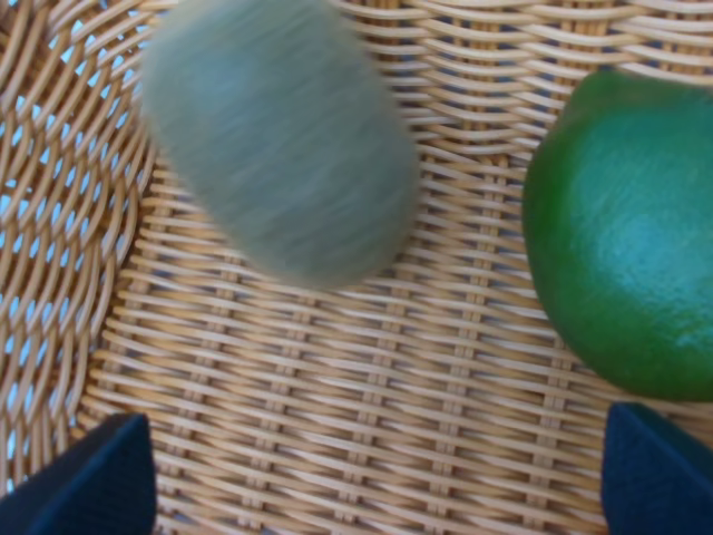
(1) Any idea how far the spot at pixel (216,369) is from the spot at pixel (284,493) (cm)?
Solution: 4.9 centimetres
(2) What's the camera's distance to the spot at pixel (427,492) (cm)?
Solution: 22.2 centimetres
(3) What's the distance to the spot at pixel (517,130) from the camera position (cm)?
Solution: 23.4 centimetres
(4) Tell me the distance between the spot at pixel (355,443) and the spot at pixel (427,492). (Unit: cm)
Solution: 2.8 centimetres
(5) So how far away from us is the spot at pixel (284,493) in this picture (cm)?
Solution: 22.7 centimetres
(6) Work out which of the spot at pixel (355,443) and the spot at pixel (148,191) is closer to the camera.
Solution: The spot at pixel (355,443)
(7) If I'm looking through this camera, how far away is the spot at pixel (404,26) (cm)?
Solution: 21.9 centimetres
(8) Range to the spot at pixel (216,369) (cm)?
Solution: 24.0 centimetres
